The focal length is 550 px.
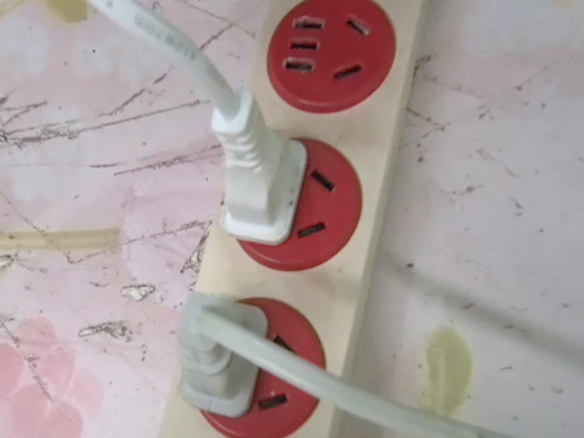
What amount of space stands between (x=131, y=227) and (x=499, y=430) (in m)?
0.142

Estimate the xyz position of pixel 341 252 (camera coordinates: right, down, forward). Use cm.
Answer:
(1.3, 1.0, 16.1)

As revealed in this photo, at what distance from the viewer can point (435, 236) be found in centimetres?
18.7

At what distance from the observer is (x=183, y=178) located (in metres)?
0.214

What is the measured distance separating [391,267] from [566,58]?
83 millimetres

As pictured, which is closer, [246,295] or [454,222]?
[246,295]

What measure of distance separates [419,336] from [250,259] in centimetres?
5.8

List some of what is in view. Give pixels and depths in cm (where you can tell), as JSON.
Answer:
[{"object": "white plug", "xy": [254, 189], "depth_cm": 14.6}, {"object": "power strip", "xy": [319, 230], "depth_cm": 16.3}, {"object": "greyer plug", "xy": [213, 362]}]

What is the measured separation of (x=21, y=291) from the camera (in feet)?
0.687

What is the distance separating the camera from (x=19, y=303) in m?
0.207

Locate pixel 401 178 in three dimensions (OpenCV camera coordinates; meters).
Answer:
(0.035, -0.011, 0.196)

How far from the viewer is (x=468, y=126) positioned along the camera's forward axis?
19.9 cm

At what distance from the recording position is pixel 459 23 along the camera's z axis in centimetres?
21.3

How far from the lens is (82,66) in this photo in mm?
244

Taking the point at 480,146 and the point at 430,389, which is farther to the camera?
the point at 480,146

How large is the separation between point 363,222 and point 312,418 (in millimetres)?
54

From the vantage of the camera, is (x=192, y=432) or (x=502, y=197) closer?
(x=192, y=432)

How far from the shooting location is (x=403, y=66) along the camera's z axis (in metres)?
0.179
